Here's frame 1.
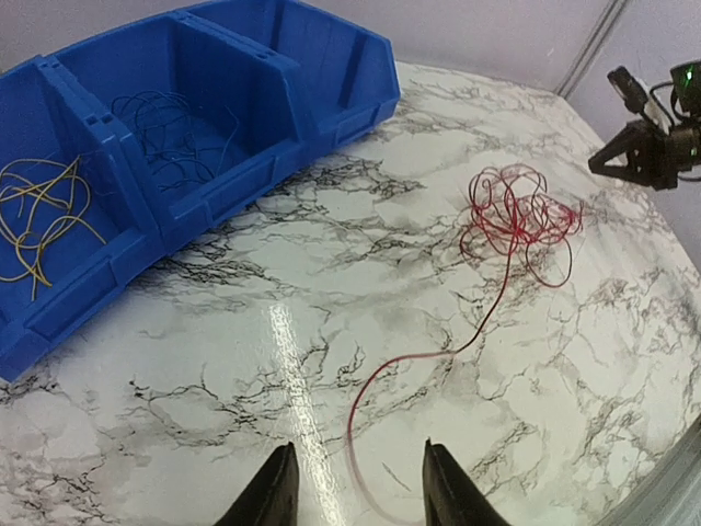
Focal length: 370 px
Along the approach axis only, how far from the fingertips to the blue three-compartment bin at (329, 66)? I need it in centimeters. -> 41.6
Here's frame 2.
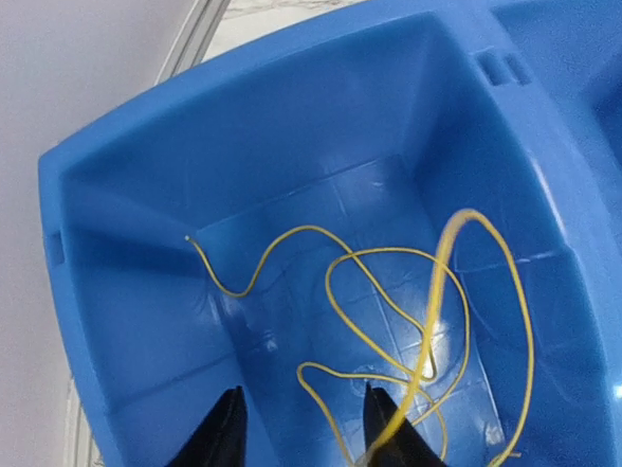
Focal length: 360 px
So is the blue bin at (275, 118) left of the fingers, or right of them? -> left
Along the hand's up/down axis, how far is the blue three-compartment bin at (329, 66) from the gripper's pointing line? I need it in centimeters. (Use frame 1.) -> up by 14.6
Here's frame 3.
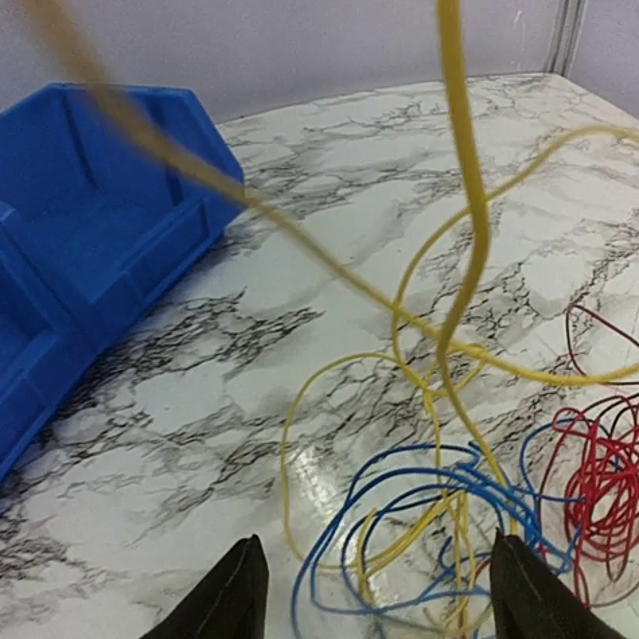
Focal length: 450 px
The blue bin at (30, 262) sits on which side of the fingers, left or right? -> left
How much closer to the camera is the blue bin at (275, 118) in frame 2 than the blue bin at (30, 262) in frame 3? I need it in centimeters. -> 6.1
